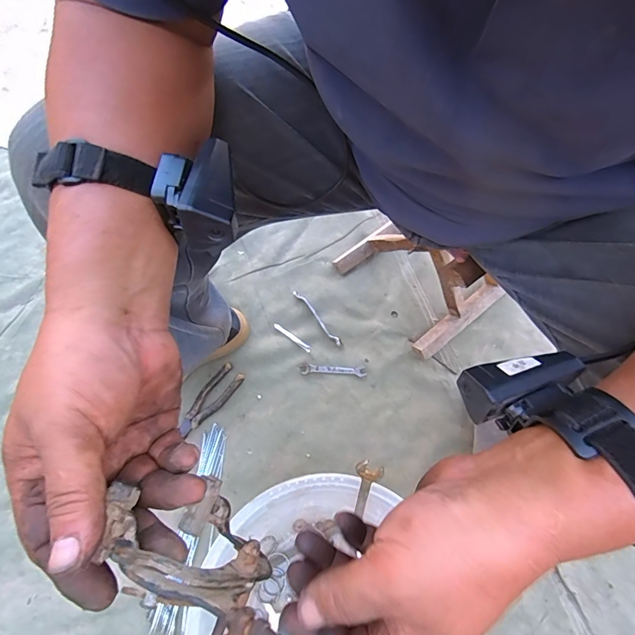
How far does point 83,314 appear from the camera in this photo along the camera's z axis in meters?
0.20

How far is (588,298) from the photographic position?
0.32 metres

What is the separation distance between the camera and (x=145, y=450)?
227mm

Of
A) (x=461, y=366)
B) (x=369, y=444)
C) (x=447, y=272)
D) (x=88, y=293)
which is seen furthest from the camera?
(x=461, y=366)

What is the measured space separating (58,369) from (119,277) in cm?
5.7

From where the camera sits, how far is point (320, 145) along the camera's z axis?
0.37 metres

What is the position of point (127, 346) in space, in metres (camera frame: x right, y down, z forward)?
(-0.098, 0.015, 0.207)

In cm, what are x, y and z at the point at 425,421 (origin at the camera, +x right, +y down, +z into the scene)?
(18.5, 17.9, 68.8)

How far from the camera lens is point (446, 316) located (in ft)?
2.49

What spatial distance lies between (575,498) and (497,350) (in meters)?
0.61

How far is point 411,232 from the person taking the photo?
41.0 centimetres

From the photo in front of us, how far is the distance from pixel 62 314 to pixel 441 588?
0.22m

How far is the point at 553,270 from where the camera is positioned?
353mm

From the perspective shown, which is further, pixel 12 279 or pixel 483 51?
pixel 12 279

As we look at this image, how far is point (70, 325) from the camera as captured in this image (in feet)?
0.65

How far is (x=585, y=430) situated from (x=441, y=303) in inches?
23.42

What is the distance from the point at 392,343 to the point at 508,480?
0.56 meters

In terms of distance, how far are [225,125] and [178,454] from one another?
258mm

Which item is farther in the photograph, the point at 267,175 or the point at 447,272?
the point at 447,272

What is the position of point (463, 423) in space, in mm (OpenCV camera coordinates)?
(251, 182, 688)

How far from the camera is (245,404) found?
2.265 ft

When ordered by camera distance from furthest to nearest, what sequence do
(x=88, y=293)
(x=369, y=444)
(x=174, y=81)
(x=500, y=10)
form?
(x=369, y=444) > (x=174, y=81) > (x=88, y=293) > (x=500, y=10)

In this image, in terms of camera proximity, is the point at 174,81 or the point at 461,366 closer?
the point at 174,81
